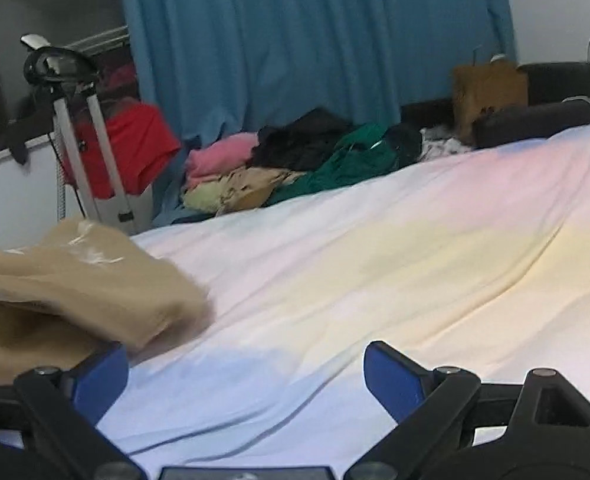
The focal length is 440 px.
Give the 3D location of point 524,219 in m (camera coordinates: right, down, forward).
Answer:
(0.255, -0.023, 0.439)

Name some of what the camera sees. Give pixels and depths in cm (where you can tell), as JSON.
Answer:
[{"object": "sheet", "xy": [445, 279], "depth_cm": 37.1}, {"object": "stand", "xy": [116, 154], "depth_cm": 121.5}, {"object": "sweater", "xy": [15, 303]}]

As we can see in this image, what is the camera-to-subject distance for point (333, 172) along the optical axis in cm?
122.3

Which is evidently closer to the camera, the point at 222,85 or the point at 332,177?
the point at 332,177

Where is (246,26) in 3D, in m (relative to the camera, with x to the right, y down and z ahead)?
(-0.161, -0.775, 1.451)

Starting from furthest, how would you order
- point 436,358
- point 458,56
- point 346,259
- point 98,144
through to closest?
point 458,56, point 98,144, point 346,259, point 436,358

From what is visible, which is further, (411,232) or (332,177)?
(332,177)

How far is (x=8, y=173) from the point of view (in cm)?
146.4

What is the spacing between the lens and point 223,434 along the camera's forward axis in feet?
0.81

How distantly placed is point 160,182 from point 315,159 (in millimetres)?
518

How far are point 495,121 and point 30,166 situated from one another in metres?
1.61

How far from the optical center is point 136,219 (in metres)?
1.32

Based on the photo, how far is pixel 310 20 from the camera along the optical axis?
1.49 metres

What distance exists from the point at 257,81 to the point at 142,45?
436 millimetres

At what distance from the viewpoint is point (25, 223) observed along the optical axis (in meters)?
1.52

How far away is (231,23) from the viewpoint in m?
1.41

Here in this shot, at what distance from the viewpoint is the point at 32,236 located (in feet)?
5.05

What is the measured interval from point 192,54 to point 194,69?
2.26 inches
